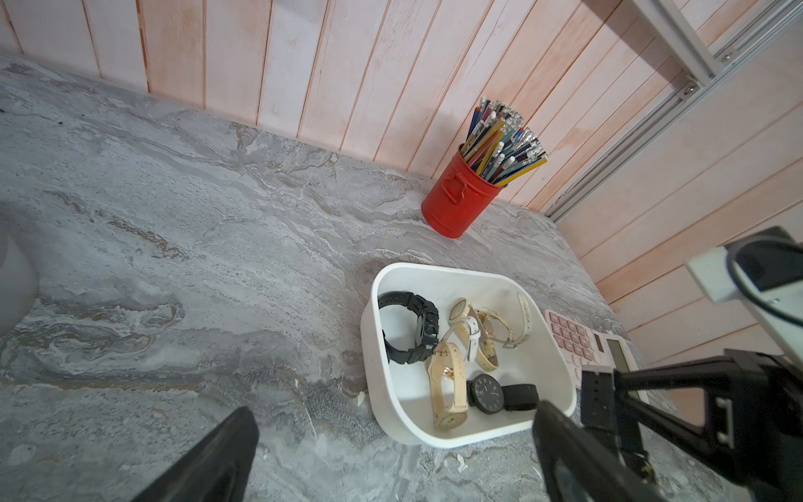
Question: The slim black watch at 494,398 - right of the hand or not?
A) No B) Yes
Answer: B) Yes

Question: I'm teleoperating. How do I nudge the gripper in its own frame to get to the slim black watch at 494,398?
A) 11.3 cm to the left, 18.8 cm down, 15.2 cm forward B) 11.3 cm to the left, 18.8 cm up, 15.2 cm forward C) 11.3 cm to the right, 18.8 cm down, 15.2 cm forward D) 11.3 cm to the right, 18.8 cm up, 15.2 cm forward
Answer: C) 11.3 cm to the right, 18.8 cm down, 15.2 cm forward

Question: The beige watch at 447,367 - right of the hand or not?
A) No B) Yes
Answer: B) Yes

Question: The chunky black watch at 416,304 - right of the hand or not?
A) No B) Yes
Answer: B) Yes

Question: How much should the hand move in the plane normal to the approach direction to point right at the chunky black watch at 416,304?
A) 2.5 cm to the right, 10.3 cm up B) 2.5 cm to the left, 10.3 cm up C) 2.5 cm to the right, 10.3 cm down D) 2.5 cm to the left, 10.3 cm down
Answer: C) 2.5 cm to the right, 10.3 cm down

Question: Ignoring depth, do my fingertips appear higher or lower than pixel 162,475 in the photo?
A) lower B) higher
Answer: B) higher

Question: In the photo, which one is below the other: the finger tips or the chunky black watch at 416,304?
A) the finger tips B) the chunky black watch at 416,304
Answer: A) the finger tips

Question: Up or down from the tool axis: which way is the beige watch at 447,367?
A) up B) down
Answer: B) down

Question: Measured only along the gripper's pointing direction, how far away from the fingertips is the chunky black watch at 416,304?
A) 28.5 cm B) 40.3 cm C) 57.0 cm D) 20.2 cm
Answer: D) 20.2 cm

